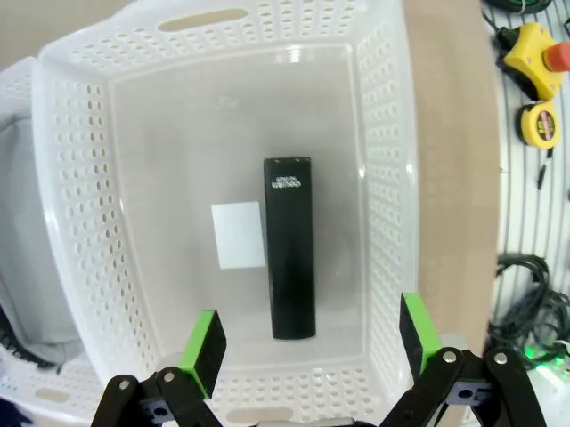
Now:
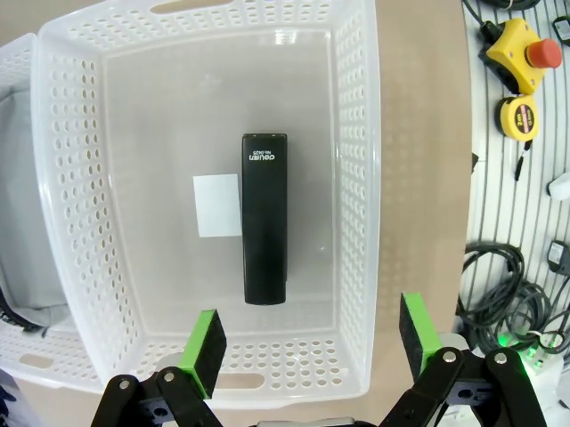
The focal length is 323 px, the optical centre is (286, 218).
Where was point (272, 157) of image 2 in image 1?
[298, 183]
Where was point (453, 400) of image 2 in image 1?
on the gripper
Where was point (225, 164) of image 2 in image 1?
[245, 191]
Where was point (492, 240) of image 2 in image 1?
[518, 252]
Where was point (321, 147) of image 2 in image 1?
[347, 169]
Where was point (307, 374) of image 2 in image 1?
[338, 405]
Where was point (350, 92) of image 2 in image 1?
[378, 109]
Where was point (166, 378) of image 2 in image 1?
on the gripper
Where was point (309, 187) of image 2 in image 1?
[335, 212]
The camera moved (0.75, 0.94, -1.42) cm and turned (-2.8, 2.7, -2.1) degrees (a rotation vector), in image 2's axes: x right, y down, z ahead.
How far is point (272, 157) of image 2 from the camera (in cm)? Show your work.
Same point in image 1: (298, 183)
Lens distortion: small
Without the rotation = (298, 183) rotated by (2.8, -2.7, 2.1) degrees = (284, 167)
Disparity in x = 284 - 272 = 12 px
Pixels from centre = 284 - 286 = -2 px
Depth = (focal length · move right - pixels from centre · move ahead) / disparity = (323 · 0.75 - (-2) · (-1.42)) / 12 = (242.25 - 2.84) / 12 = 239.41 / 12 = 20.0 cm
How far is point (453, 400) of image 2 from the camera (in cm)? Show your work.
Same point in image 1: it moves with the camera, so can't triangulate
Estimated depth ≈ 9.2 cm
